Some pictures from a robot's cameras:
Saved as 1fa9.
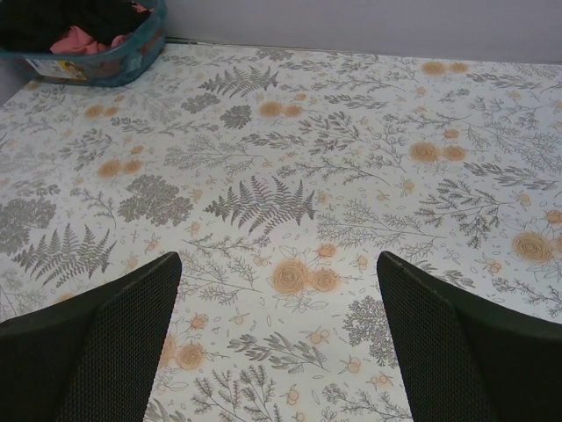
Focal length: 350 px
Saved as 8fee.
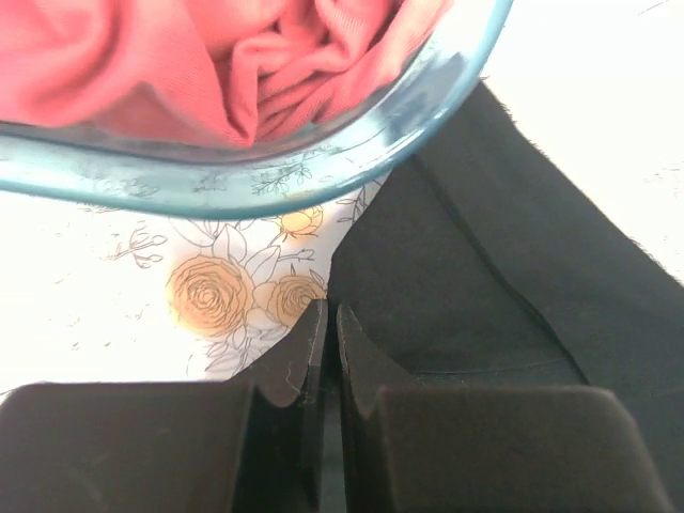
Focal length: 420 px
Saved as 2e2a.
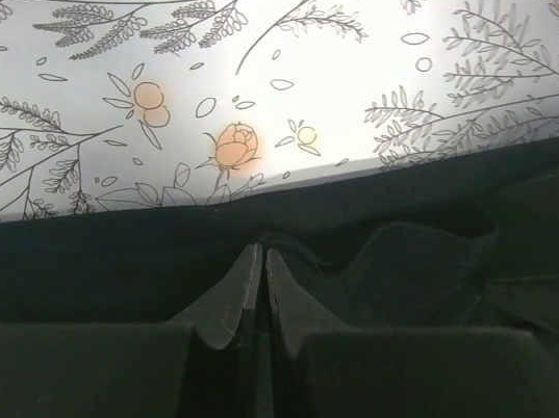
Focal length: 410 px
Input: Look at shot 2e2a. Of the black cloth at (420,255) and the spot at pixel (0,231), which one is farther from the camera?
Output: black cloth at (420,255)
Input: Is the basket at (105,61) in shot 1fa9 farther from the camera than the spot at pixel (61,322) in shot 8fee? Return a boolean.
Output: true
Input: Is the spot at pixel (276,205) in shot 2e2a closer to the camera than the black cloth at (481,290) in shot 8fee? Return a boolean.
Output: true
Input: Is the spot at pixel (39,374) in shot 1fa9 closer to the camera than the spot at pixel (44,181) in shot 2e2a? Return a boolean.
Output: true
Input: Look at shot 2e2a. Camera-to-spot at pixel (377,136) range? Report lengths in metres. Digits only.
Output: 0.175
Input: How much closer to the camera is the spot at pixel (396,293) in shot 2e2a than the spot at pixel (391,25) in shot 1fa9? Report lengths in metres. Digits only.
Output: 0.437
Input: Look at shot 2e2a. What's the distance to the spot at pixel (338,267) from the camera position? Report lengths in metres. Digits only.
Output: 0.175
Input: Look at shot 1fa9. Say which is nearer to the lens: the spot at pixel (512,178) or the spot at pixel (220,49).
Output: spot at pixel (512,178)
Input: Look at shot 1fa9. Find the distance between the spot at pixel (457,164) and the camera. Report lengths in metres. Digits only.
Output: 0.470
